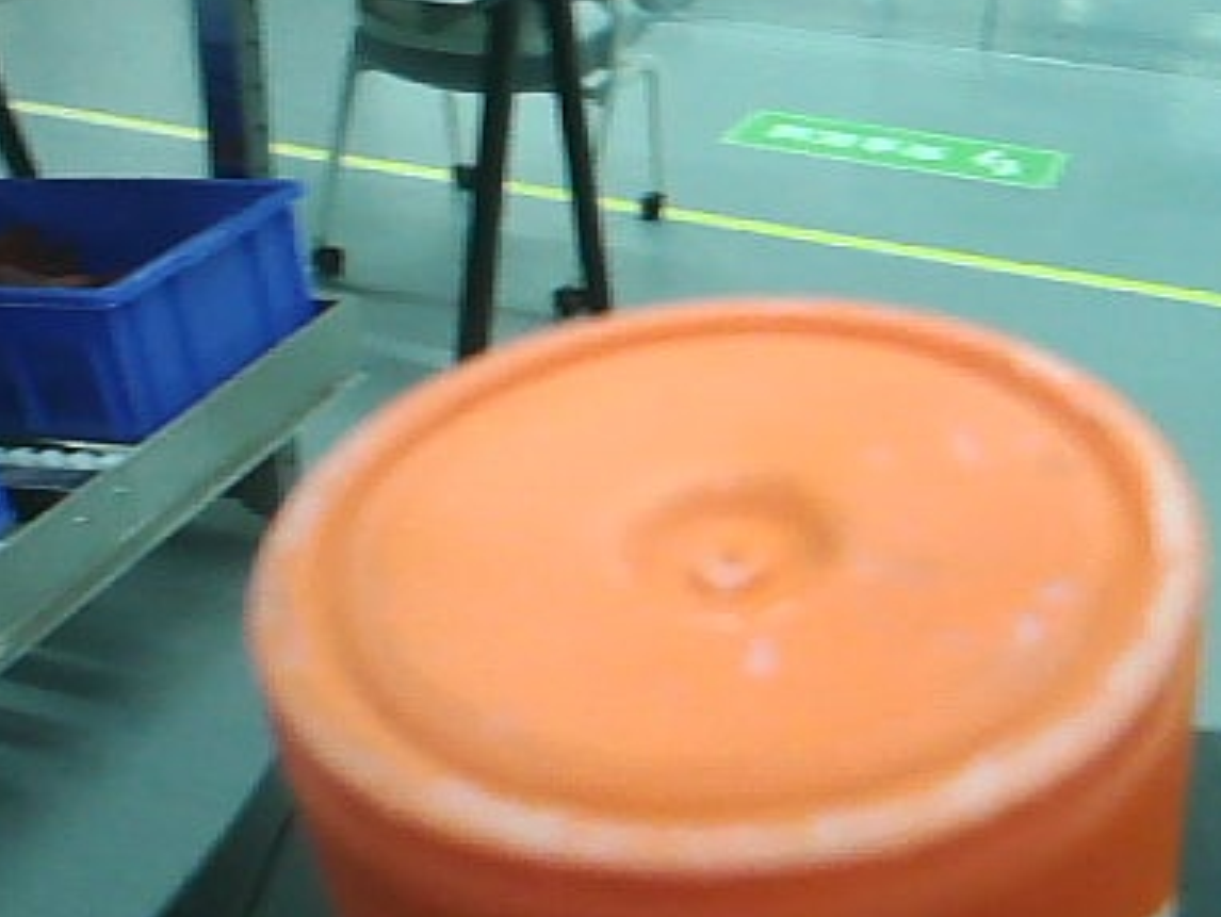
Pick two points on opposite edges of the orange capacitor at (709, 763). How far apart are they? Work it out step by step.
Real size ≈ 4.9 cm
Edge pixels: (286, 763), (1184, 763)
Apparent size = 1184 − 286 = 898 px
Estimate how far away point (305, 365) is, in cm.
177.2
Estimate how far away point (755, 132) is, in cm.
389.6
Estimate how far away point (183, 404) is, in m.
1.625
